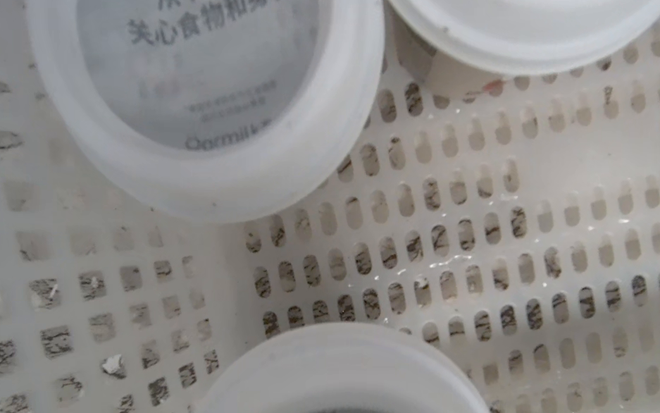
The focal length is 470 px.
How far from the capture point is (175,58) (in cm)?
9.7

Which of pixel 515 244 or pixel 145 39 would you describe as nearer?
pixel 145 39

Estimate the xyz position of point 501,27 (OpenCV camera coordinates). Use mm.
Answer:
(32, -30, 93)

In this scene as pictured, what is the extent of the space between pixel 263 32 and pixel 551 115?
4.66 inches

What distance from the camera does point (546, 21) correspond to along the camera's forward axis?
9.1 centimetres

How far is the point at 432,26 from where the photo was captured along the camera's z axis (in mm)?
97

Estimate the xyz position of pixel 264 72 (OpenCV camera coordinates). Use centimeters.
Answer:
(-1.3, -2.3, 9.6)

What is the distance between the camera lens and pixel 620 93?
0.172 m

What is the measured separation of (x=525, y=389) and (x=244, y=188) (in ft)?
0.433

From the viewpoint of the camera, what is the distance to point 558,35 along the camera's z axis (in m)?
0.093

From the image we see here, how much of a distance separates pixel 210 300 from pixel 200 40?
10.0 cm

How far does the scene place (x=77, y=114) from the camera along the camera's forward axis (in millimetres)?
92

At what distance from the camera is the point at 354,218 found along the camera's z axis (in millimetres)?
172

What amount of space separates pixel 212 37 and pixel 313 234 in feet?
0.291

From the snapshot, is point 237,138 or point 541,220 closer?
point 237,138

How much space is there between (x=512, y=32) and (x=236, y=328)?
126 millimetres

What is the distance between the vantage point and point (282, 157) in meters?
0.090

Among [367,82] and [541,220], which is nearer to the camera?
[367,82]

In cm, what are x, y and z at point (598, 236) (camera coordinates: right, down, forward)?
(9.6, 1.1, 16.9)

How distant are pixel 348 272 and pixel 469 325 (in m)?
0.048

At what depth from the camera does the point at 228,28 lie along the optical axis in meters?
0.095
